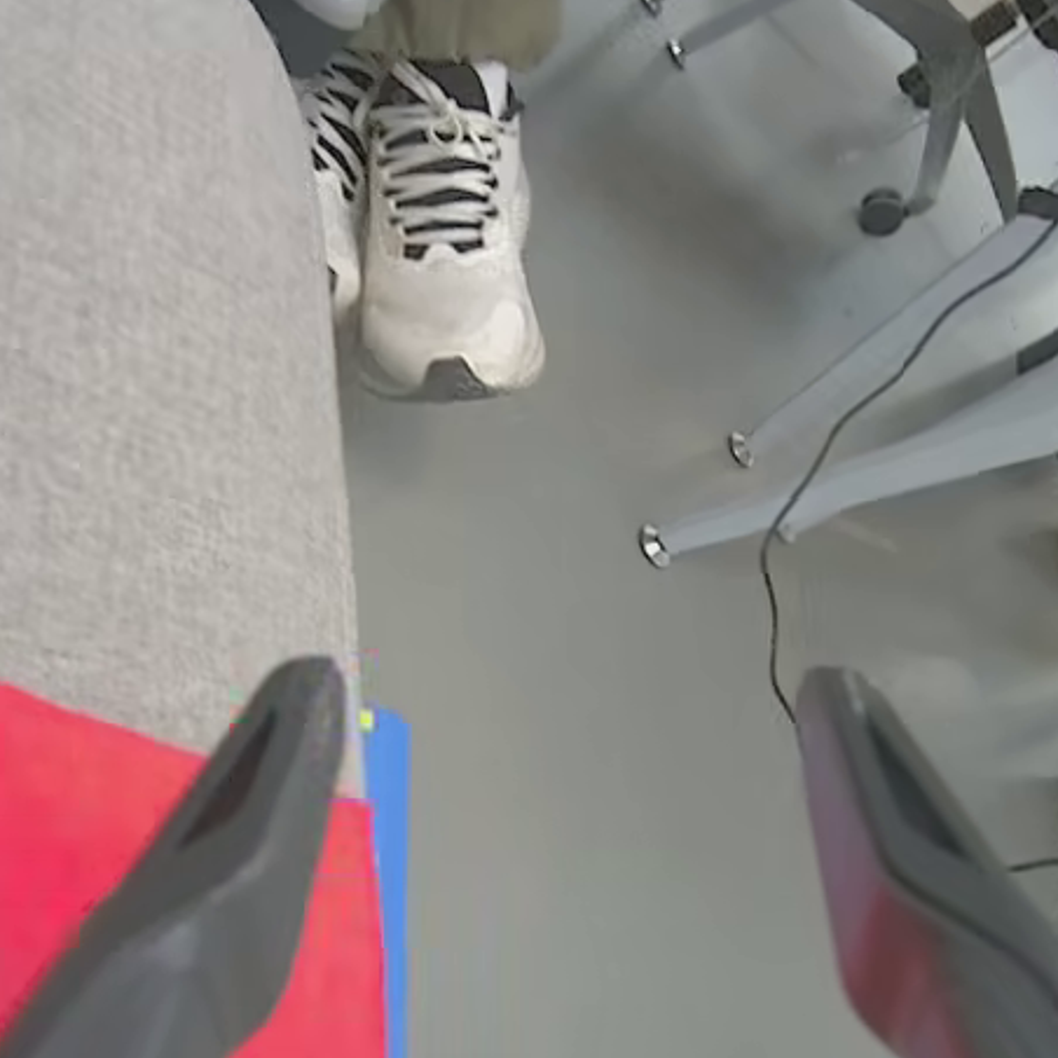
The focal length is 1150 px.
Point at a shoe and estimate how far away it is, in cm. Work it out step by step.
Pixel: (450, 331)
Edges: (451, 62), (451, 399)
Apparent size = 399 − 62 = 337 px
Physical size ≈ 19.7 cm
Distance from the camera = focal length × physical size ÷ apparent size = 1150 × 19.7 ÷ 337 = 67.2 cm
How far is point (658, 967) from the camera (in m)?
0.940
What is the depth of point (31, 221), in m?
0.238
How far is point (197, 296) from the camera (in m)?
0.271
